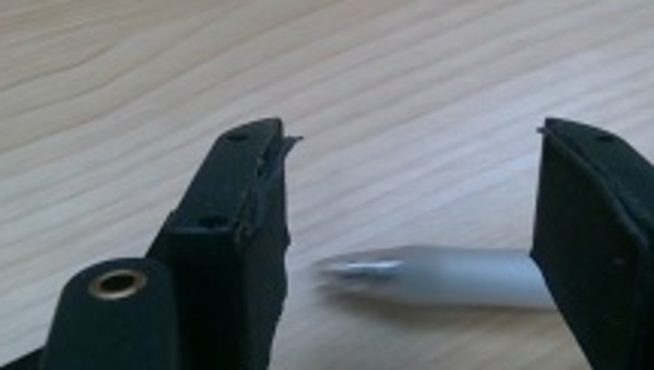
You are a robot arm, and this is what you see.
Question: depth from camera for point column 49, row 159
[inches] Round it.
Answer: Approximately 6 inches.

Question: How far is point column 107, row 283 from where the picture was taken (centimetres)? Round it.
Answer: Point column 107, row 283 sits about 7 centimetres away.

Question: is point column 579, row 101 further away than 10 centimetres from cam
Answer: yes

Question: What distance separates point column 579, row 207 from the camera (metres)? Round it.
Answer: 0.08 metres from the camera.

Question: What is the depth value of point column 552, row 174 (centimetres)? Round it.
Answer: I'd say 9 centimetres.

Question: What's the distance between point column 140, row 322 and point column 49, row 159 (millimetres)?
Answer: ~104 millimetres

